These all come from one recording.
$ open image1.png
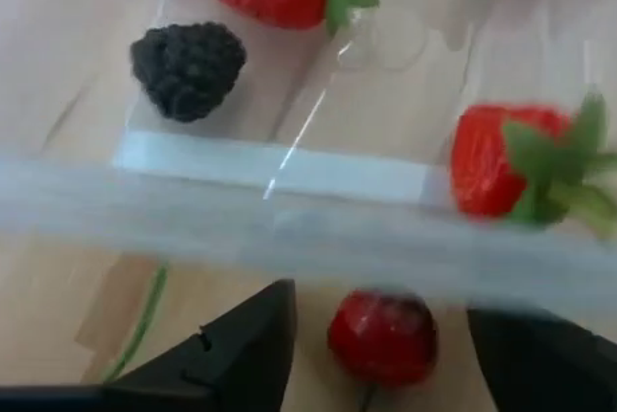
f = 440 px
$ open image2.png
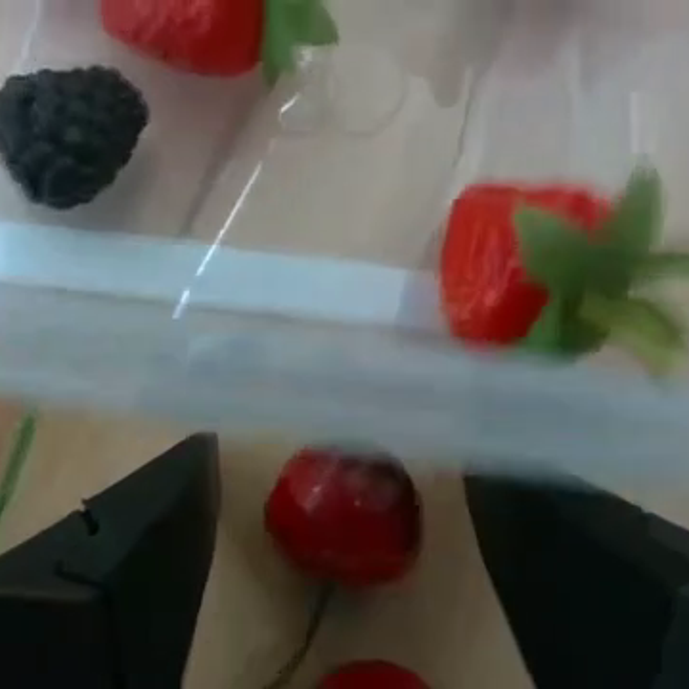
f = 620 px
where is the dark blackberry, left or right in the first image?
left
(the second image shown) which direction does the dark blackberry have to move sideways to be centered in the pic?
right
